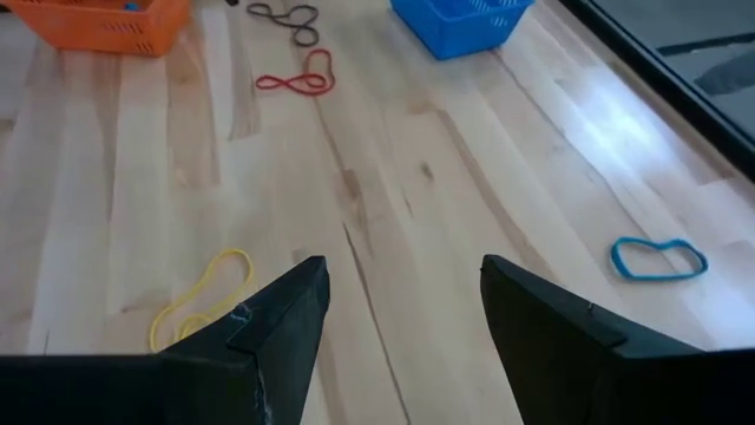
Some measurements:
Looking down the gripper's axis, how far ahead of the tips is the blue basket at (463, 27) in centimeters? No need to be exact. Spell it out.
Thirty-three centimetres

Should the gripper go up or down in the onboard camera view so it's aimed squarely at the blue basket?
Up

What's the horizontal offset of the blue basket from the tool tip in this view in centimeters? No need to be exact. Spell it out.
Right: eight centimetres

